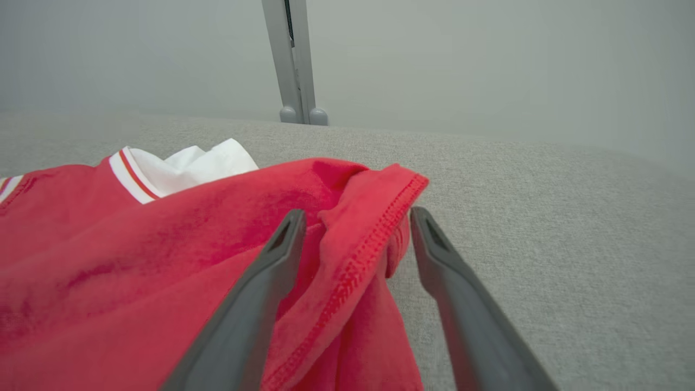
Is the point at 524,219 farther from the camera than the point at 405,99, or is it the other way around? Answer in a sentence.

Comparing the point at 405,99 and the point at 524,219, the more distant object is the point at 405,99.

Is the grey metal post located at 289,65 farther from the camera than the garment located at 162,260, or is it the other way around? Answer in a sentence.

Comparing the garment located at 162,260 and the grey metal post located at 289,65, the more distant object is the grey metal post.

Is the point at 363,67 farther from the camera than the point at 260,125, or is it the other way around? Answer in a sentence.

Comparing the point at 260,125 and the point at 363,67, the more distant object is the point at 363,67.

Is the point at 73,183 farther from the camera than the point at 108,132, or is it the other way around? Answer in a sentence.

Comparing the point at 108,132 and the point at 73,183, the more distant object is the point at 108,132.

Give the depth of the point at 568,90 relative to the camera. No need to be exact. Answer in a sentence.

The estimated depth of the point at 568,90 from the camera is 0.47 m.

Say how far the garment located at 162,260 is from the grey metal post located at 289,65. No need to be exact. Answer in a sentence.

In the real scene, the garment located at 162,260 and the grey metal post located at 289,65 are separated by 0.50 m, point to point.

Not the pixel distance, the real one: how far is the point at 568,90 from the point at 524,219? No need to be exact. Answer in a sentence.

The real-world distance between the point at 568,90 and the point at 524,219 is approximately 0.44 m.

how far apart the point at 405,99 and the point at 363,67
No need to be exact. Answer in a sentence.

The distance of the point at 405,99 from the point at 363,67 is about 0.10 m.

